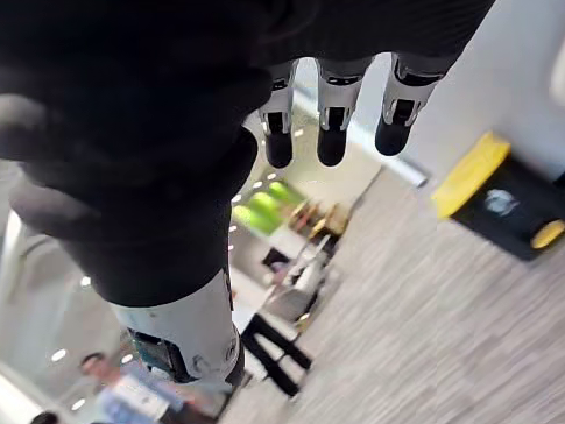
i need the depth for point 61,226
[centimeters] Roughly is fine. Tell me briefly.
Point 61,226 appears at a camera distance of 8 centimetres.
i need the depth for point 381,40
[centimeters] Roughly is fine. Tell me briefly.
Point 381,40 appears at a camera distance of 10 centimetres.
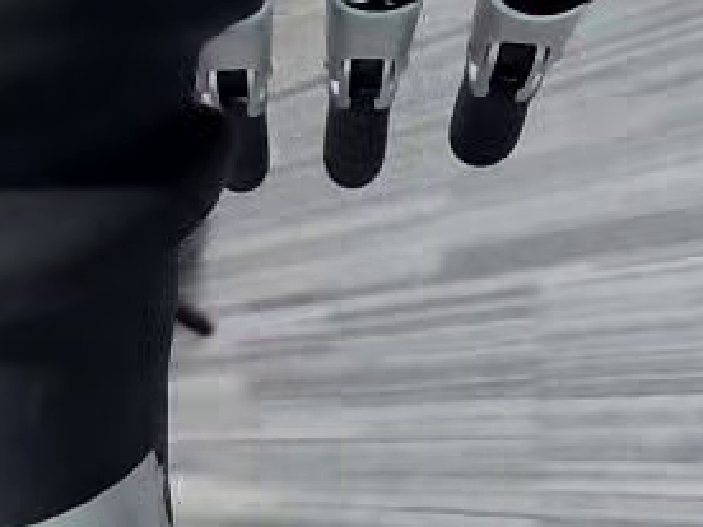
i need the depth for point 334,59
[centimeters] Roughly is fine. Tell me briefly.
Point 334,59 appears at a camera distance of 17 centimetres.
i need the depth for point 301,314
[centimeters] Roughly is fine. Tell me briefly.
Point 301,314 appears at a camera distance of 91 centimetres.
